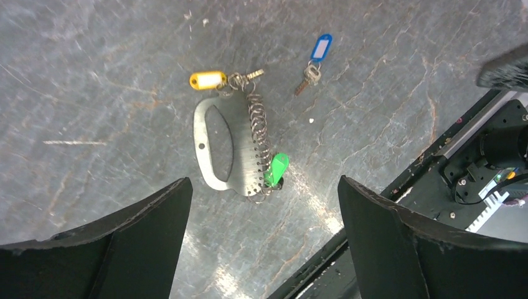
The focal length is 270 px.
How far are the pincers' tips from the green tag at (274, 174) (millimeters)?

212 mm.

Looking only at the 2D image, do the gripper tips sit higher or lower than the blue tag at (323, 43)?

Lower.

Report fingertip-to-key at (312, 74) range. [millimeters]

284 mm.

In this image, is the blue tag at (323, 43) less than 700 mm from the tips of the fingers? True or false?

True.

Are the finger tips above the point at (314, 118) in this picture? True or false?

False.

